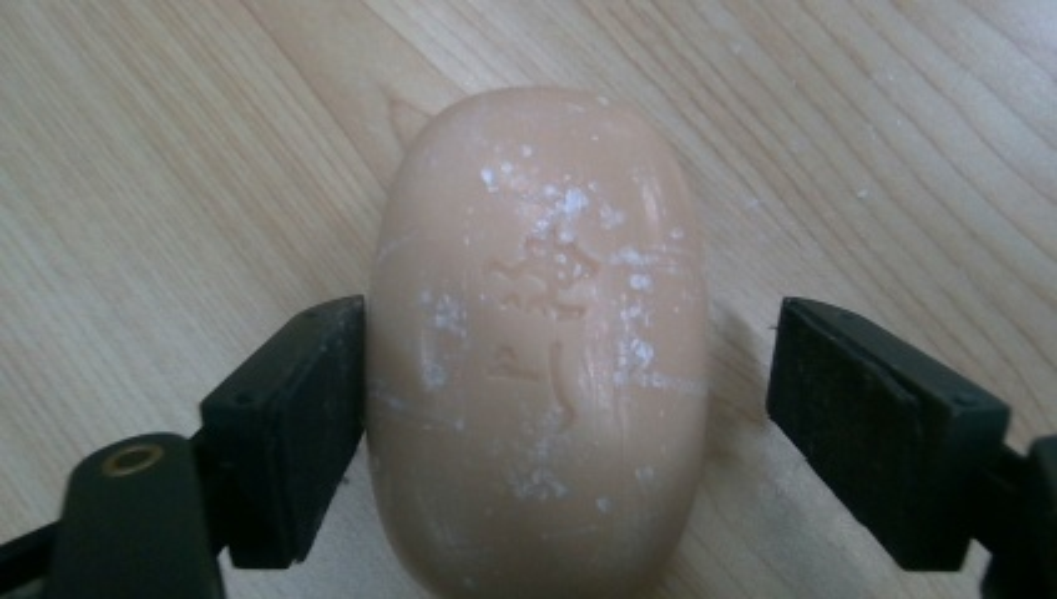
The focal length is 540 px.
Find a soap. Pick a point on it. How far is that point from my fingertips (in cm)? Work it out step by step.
Where the fingertips would meet: pixel (570, 330), depth ≈ 11.2 cm
Soap: pixel (537, 313), depth ≈ 8.3 cm
Forward = object depth - fingertip depth = 8.3 - 11.2 = -2.9 cm
Right of the fingertips ≈ -0.7 cm
Down from the fingertips ≈ -0.4 cm
Straight-line distance = √(forward² + right² + down²) = √((-2.9)² + (-0.7)² + (-0.4)²) = 3.0 cm
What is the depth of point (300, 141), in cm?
11.6
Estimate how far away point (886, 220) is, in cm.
11.2
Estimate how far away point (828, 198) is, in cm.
11.3
